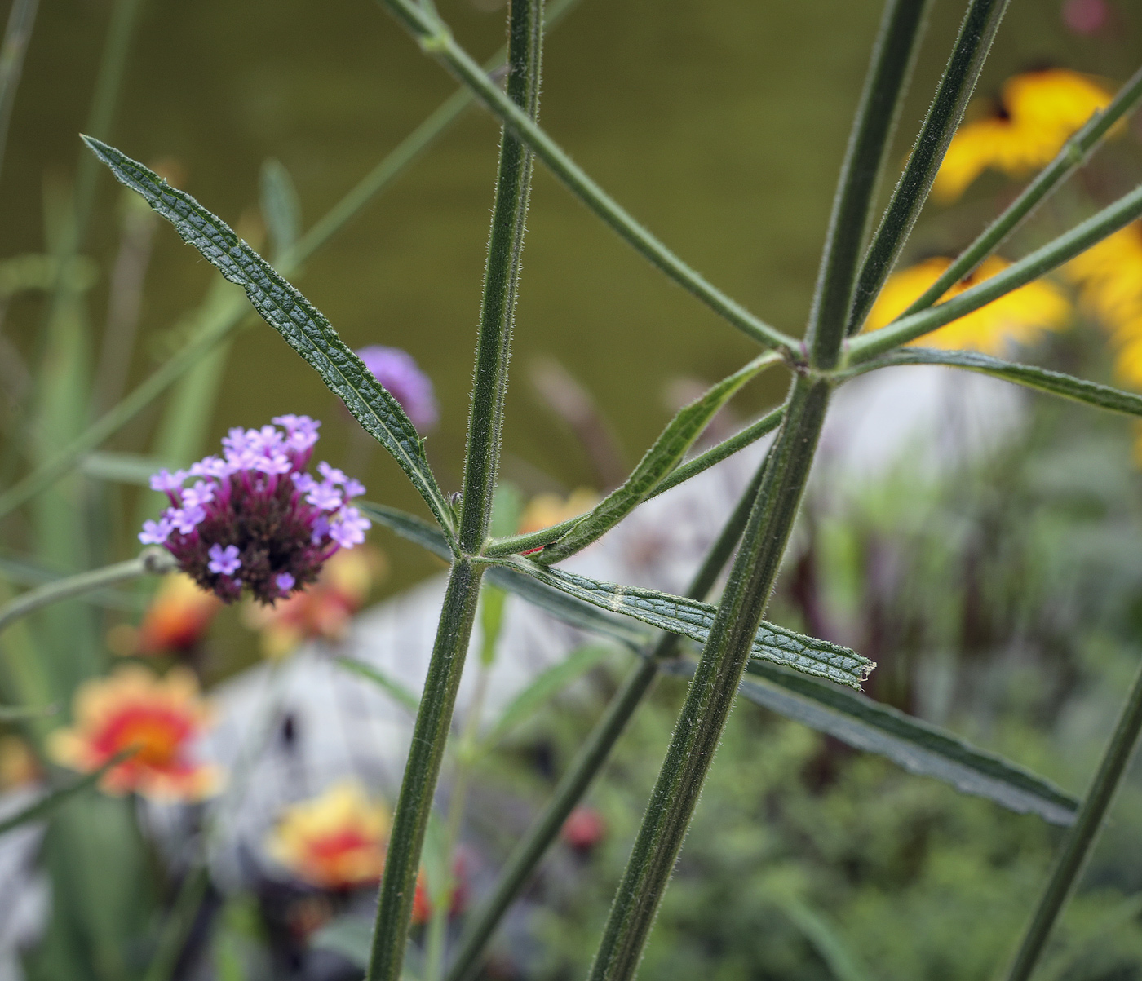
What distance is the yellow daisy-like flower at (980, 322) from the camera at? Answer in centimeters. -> 53.5 centimetres
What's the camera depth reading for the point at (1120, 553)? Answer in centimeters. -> 49.7 centimetres
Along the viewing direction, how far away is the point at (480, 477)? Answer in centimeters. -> 14.4 centimetres
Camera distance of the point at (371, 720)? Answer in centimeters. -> 61.7 centimetres
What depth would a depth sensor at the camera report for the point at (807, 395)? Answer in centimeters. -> 13.3 centimetres
